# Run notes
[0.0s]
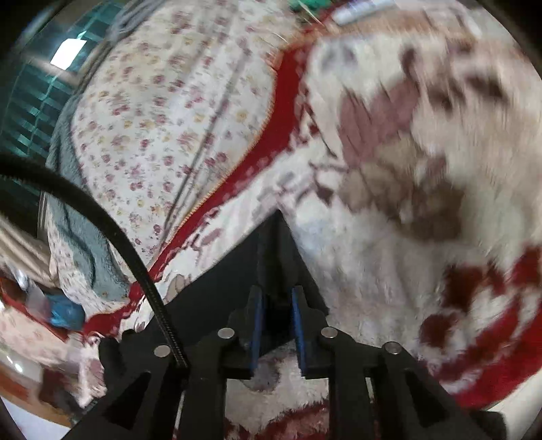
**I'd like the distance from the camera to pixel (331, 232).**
~17.9 cm

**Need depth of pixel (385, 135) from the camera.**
~13.9 cm

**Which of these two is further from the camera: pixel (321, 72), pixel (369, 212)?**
pixel (321, 72)

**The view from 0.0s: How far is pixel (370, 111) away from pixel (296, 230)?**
~13.6 cm

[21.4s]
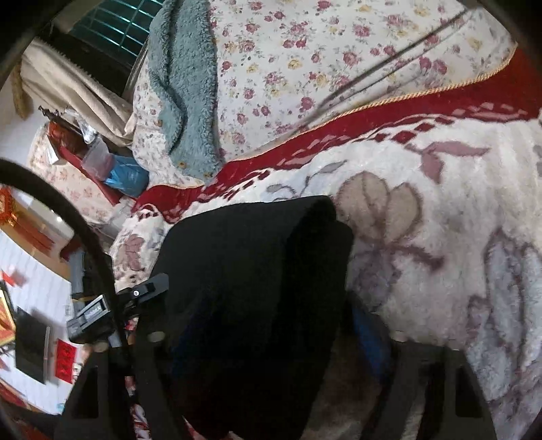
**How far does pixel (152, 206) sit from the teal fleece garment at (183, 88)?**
~40.3 cm

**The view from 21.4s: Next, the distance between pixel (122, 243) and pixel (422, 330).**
~80.1 cm

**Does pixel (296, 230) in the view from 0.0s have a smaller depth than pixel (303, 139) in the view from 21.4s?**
yes

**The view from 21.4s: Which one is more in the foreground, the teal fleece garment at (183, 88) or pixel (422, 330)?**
pixel (422, 330)

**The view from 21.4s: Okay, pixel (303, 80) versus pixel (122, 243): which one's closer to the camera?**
pixel (303, 80)

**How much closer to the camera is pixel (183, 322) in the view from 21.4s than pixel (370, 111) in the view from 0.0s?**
6.5 cm

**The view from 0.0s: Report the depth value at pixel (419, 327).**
~9.9 cm

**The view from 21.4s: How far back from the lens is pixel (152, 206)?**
~63.1 cm

